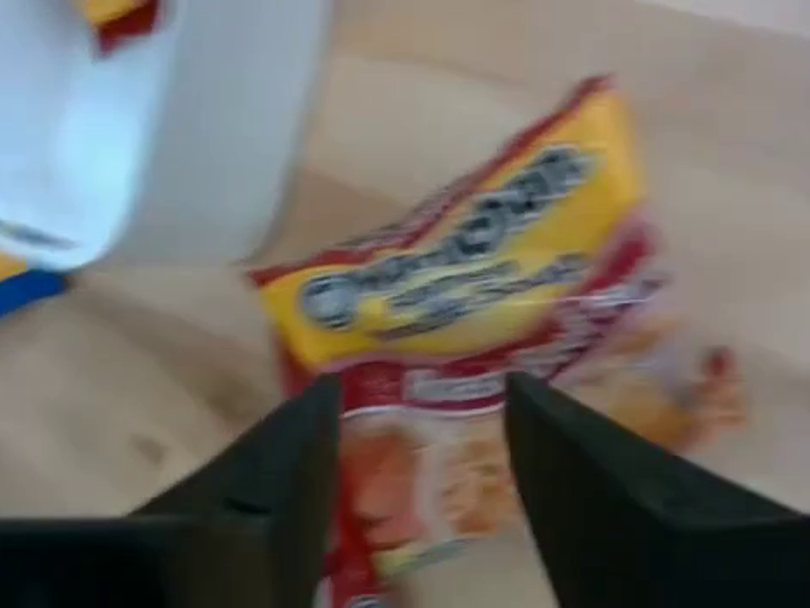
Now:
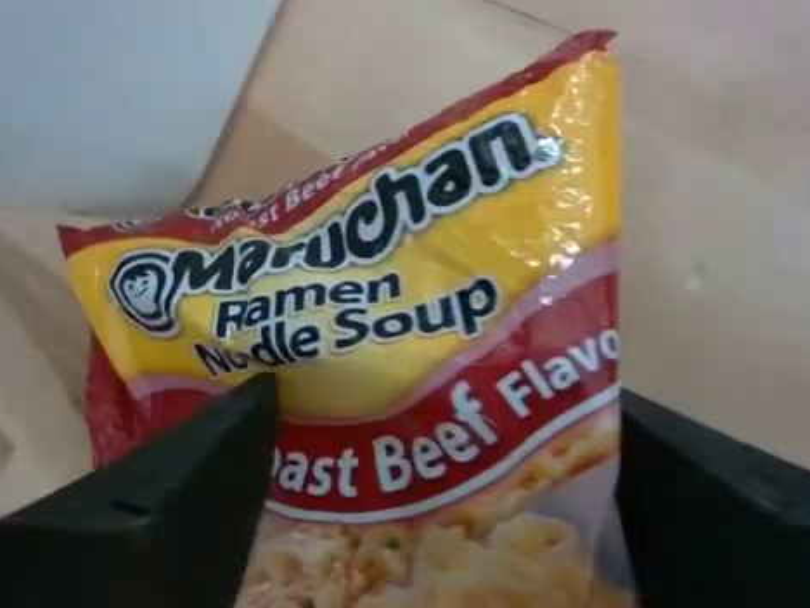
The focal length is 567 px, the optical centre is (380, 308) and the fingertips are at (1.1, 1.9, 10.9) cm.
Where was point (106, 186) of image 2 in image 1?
[232, 240]
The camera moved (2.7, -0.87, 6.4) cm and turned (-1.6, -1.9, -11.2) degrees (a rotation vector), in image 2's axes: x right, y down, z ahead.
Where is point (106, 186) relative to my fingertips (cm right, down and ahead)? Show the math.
Same point in image 1: (232, 240)
Lens distortion: small
With the camera's turn undone = (232, 240) rotated by (1.6, 1.9, 11.2) degrees = (269, 199)
Disparity in x = 269 - 106 = 163 px
Pixels from centre = 269 - 380 = -111 px
Depth = (focal length * move right - pixels from centre * move ahead) / disparity = (567 * 2.7 - (-111) * 6.4) / 163 = (1530.9 - (-710.4)) / 163 = 2241.3 / 163 = 13.8 cm
Right of the camera = (x - centre x) * depth / focal length = (106 - 380) * 13.8 / 567 = -6.7 cm
Down from the camera = (y - centre y) * depth / focal length = (186 - 308) * 13.8 / 567 = -3.0 cm
Offset = (right, down, depth) - fingertips = (-6.7, -3.0, 13.8) - (1.1, 1.9, 10.9) = (-7.8, -4.9, 2.9) cm
Would the fingertips close on that exact spot? no
